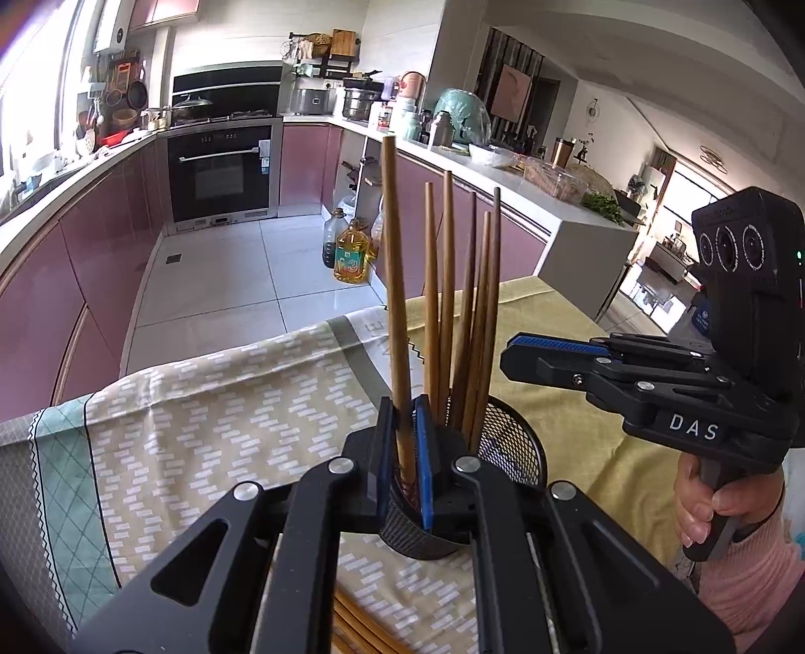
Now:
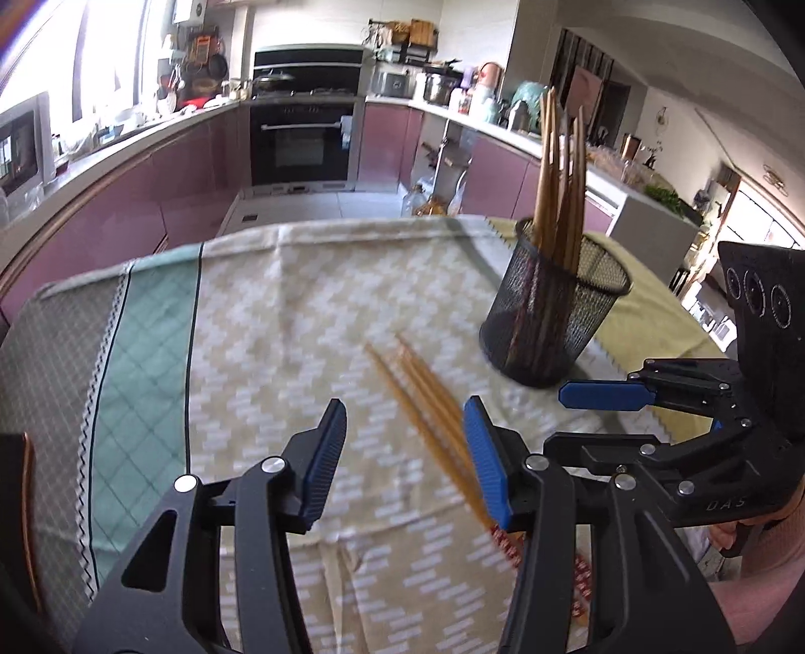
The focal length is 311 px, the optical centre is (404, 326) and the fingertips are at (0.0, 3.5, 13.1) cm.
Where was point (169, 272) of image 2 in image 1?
[65, 442]
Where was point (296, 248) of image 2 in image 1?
[168, 408]
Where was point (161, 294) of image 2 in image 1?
[66, 471]
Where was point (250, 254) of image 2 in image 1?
[128, 418]
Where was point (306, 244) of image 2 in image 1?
[177, 401]
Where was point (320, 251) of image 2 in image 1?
[193, 408]
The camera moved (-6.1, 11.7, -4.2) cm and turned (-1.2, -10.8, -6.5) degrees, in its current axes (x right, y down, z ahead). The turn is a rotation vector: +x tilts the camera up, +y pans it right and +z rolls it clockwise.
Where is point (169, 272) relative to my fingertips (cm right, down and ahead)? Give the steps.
Match in image 1: (65, 442)
Lens distortion: too large to triangulate
Depth ≈ 22.7 cm
Right of the camera ≈ -22.1 cm
Down from the camera ≈ -5.0 cm
From the fingertips = (right, down, depth) - fingertips = (-22.1, -5.0, 22.7) - (0.0, 3.5, 13.1) = (-22.1, -8.5, 9.6) cm
Is that point where the fingertips would close? no
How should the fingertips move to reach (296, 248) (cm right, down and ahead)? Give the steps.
Match in image 1: (168, 408)
Lens distortion: too large to triangulate
Depth ≈ 27.4 cm
Right of the camera ≈ -10.2 cm
Down from the camera ≈ -7.3 cm
From the fingertips = (right, down, depth) - fingertips = (-10.2, -7.3, 27.4) - (0.0, 3.5, 13.1) = (-10.2, -10.8, 14.3) cm
Is that point where the fingertips would close? no
